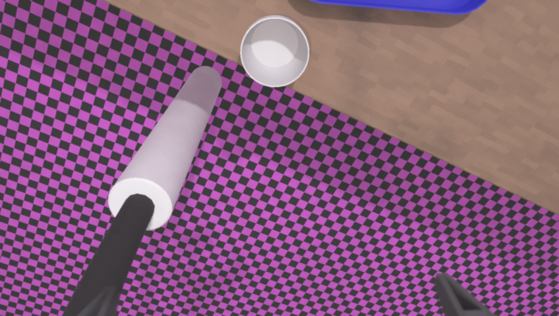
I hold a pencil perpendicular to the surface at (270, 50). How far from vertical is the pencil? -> Around 0 degrees.
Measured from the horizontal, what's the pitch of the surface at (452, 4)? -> Around 0 degrees.
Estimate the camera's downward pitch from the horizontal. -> Around 63 degrees.
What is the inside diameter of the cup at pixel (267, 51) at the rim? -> Around 72 millimeters.
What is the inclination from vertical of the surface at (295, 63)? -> Around 14 degrees.
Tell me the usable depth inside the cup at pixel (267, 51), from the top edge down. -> Around 53 millimeters.
